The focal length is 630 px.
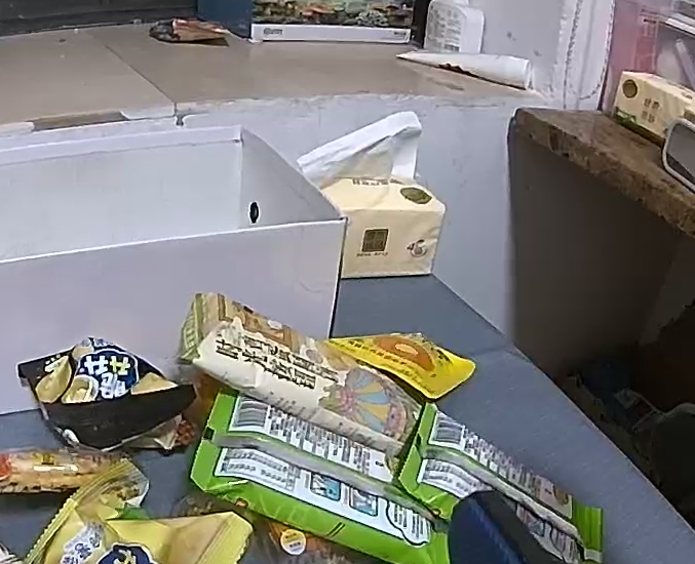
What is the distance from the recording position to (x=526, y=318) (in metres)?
1.11

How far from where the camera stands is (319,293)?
451 millimetres

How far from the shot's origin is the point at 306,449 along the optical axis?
0.33m

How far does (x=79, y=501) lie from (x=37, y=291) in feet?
0.44

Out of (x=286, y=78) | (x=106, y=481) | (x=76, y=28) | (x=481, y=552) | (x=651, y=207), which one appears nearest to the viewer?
(x=481, y=552)

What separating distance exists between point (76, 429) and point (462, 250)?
693mm

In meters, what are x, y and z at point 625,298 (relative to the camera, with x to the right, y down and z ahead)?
(0.619, 0.029, 1.295)

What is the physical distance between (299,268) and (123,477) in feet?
0.64

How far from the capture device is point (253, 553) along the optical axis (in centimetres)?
32.9

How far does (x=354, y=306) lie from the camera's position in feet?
1.84

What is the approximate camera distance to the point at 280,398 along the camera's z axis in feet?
1.13

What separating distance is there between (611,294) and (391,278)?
0.82m

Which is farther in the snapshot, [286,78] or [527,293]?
[527,293]

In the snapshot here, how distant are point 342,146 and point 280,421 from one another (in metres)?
0.29

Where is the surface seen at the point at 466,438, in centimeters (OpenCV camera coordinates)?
(7.6, 9.4, 37.8)

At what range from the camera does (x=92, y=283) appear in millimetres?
359

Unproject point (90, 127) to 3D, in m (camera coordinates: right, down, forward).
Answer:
(-0.237, -0.150, 0.551)

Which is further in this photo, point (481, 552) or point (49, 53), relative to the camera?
point (49, 53)

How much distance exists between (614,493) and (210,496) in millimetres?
295

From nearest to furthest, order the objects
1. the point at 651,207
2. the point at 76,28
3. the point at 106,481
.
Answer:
the point at 106,481
the point at 651,207
the point at 76,28

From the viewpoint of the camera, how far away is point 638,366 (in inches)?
56.17

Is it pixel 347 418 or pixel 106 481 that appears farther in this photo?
pixel 347 418

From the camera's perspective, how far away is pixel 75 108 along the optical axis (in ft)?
1.86
